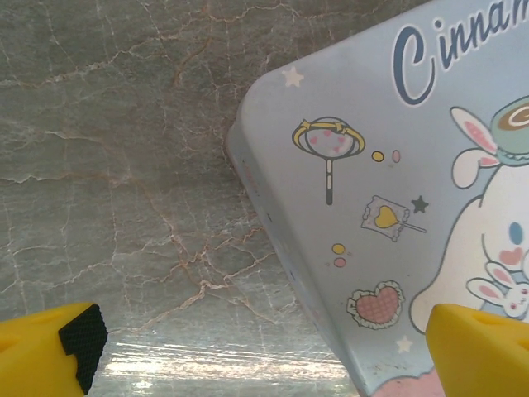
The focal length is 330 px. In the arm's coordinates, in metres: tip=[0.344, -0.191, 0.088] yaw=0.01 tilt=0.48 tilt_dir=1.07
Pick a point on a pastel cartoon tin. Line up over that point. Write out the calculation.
Pastel cartoon tin: pixel (364, 165)
Going straight down, the gripper lands at: (230, 261)
Gap right in the image: about 0.029 m
Gap up in the image: about 0.044 m
Image right, in the arm's axes = (cos(yaw), sin(yaw)) = (cos(0.01), sin(0.01)) = (1.000, 0.010)
Image up, in the arm's axes = (-sin(yaw), cos(yaw)) = (-0.010, 1.000)
Move = gap right * image right + gap up * image up = 0.029 * (1.000, 0.010) + 0.044 * (-0.010, 1.000) = (0.029, 0.044) m
Goal = tip + move = (0.344, -0.191) + (0.029, 0.044) = (0.373, -0.147) m
Length of the move = sqrt(0.029^2 + 0.044^2) = 0.053 m
Lined up before the move (within 0.02 m)? 0.053 >= 0.02, so no
